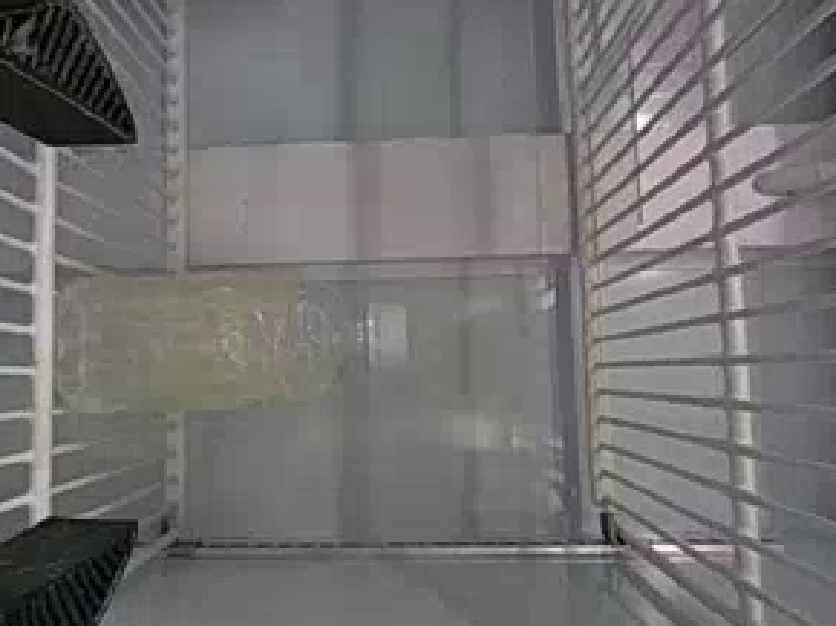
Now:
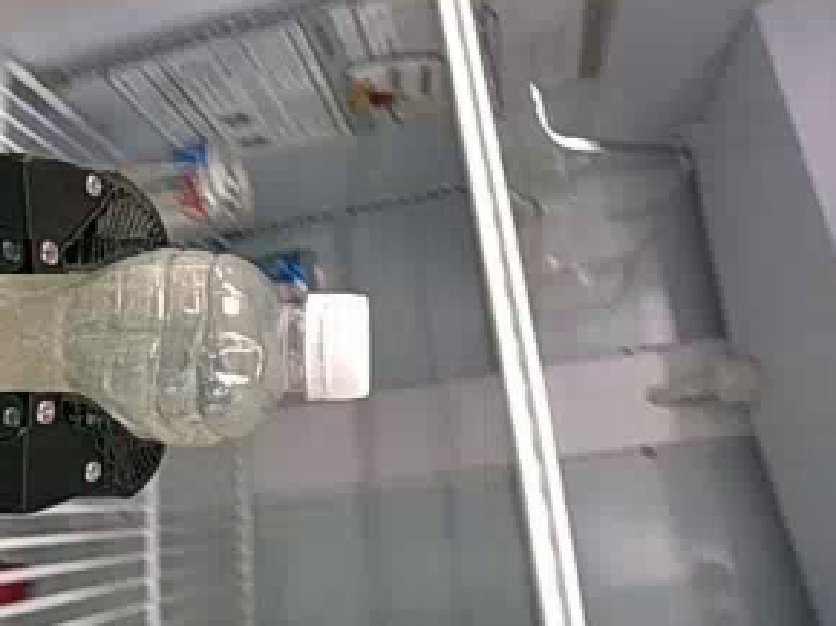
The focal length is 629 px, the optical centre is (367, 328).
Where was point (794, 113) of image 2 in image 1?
out of view
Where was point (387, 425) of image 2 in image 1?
[398, 185]
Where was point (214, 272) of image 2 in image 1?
moved
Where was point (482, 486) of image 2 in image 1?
[517, 282]
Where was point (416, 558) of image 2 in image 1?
[416, 369]
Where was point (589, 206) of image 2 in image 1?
out of view
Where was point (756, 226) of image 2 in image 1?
out of view
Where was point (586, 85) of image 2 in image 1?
out of view
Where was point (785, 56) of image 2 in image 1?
out of view
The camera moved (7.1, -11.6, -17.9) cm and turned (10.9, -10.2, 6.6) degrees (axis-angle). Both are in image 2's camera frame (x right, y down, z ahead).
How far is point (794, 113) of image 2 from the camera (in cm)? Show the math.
Same point in image 1: out of view, so can't triangulate
Depth by eye ≈ 39.7 cm
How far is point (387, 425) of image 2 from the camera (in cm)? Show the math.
Same point in image 1: (398, 185)
Lens distortion: small
Corrected for the turn = (398, 185) rotated by (-10.9, 10.2, -6.6) degrees = (500, 296)
Parallax in y = 296 − 425 = -129 px
Pixels from centre = 296 − 328 = -32 px
Depth = (focal length × move down − pixels from centre × move ahead) / parallax = (629 × (-11.6) − (-32) × (-17.9)) / (-129) = (-7296.4 − 572.8) / (-129) = -7869.2 / (-129) = 61.0 cm
